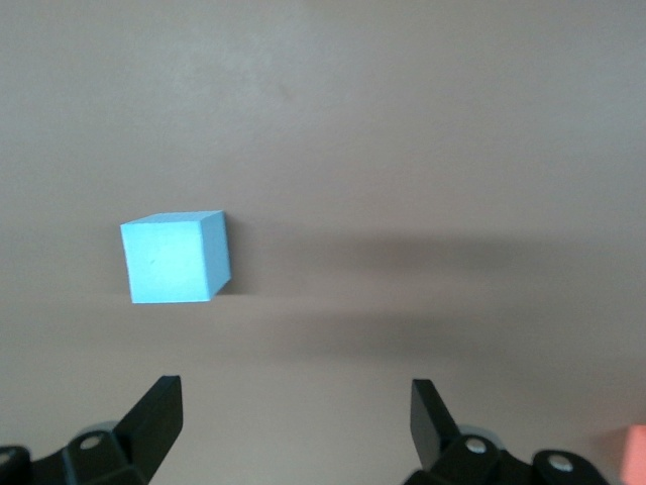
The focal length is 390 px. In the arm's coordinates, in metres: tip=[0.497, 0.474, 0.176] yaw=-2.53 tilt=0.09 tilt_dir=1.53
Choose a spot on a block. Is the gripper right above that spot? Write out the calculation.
Block: at (174, 258)
Going straight down, the gripper lands at: (322, 273)
Gap right in the image ≈ -0.103 m
Gap up in the image ≈ 0.029 m
Image right, in the arm's axes = (cos(yaw), sin(yaw)) = (cos(-2.53), sin(-2.53)) = (-0.819, -0.574)
Image up, in the arm's axes = (-sin(yaw), cos(yaw)) = (0.574, -0.819)
Move = gap right * image right + gap up * image up = -0.103 * (-0.819, -0.574) + 0.029 * (0.574, -0.819) = (0.101, 0.035) m
Goal = tip + move = (0.497, 0.474) + (0.101, 0.035) = (0.598, 0.509) m
Distance to move = sqrt(0.101^2 + 0.035^2) = 0.107 m
Lined up (within 0.02 m)? 0.107 >= 0.02, so no
